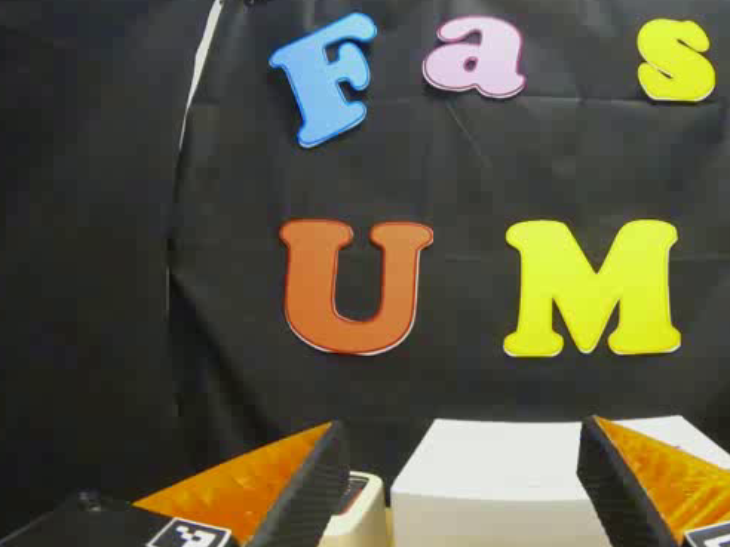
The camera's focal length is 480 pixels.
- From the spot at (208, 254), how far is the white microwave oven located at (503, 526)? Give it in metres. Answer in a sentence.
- The distance from the spot at (208, 254) to the white microwave oven located at (503, 526) is 0.878 metres.
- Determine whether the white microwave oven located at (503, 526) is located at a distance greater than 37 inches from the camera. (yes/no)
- no
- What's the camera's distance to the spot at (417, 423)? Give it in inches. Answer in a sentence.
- From where the picture was taken, the spot at (417, 423) is about 35.1 inches away.
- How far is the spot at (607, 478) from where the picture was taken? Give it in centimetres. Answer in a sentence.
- The spot at (607, 478) appears at a camera distance of 11.6 centimetres.
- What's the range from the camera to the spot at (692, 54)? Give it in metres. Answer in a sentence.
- The distance from the camera to the spot at (692, 54) is 0.761 metres.
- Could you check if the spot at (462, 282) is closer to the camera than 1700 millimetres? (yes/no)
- yes
